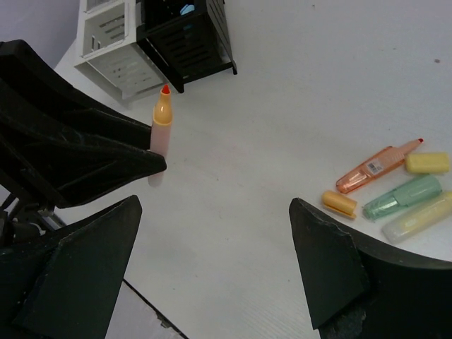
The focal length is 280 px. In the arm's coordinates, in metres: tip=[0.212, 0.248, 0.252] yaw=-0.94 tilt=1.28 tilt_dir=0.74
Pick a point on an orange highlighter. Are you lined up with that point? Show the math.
Orange highlighter: at (388, 159)
Where the gripper would land if it went straight down: (284, 248)
Offset right in the image: about 0.137 m
Offset up in the image: about 0.099 m
Image right, in the arm's axes = (cos(yaw), sin(yaw)) = (cos(-0.94), sin(-0.94)) = (0.590, -0.808)
Image up, in the arm's axes = (-sin(yaw), cos(yaw)) = (0.808, 0.590)
Move = offset right * image right + offset up * image up = 0.137 * (0.590, -0.808) + 0.099 * (0.808, 0.590) = (0.161, -0.052) m
Goal = tip + move = (0.212, 0.248) + (0.161, -0.052) = (0.373, 0.196) m
Length of the move = sqrt(0.161^2 + (-0.052)^2) = 0.169 m
Lined up (within 0.02 m)? 0.169 >= 0.02, so no
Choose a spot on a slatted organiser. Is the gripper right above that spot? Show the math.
Slatted organiser: at (110, 58)
Where the gripper would land if it went straight down: (284, 248)
Offset right in the image: about -0.215 m
Offset up in the image: about 0.266 m
Image right, in the arm's axes = (cos(yaw), sin(yaw)) = (cos(-0.94), sin(-0.94)) = (0.590, -0.808)
Image up, in the arm's axes = (-sin(yaw), cos(yaw)) = (0.808, 0.590)
Move = offset right * image right + offset up * image up = -0.215 * (0.590, -0.808) + 0.266 * (0.808, 0.590) = (0.088, 0.331) m
Goal = tip + move = (0.212, 0.248) + (0.088, 0.331) = (0.300, 0.579) m
Length of the move = sqrt(0.088^2 + 0.331^2) = 0.342 m
Lined up (within 0.02 m)? 0.342 >= 0.02, so no
